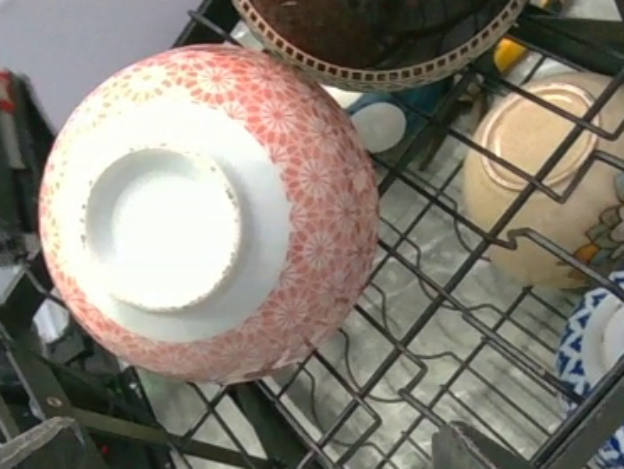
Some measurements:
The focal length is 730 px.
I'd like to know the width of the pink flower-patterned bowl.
About 10.5 cm
